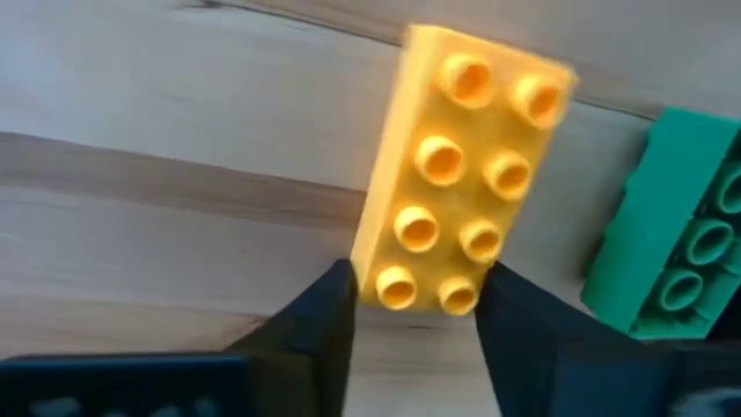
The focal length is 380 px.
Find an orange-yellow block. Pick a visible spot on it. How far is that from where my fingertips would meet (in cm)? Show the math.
Where the fingertips would meet: pixel (414, 273), depth ≈ 10.9 cm
Orange-yellow block: pixel (479, 102), depth ≈ 7.3 cm
Forward = object depth − fingertip depth = 7.3 − 10.9 = -3.6 cm
Right of the fingertips ≈ 0.9 cm
Down from the fingertips ≈ -3.9 cm
Straight-line distance = √(forward² + right² + down²) = √((-3.6)² + 0.9² + (-3.9)²) = 5.4 cm
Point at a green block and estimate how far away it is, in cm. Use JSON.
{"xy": [665, 271], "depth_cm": 9.5}
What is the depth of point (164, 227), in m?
0.084
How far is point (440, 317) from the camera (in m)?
0.110
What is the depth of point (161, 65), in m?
0.071
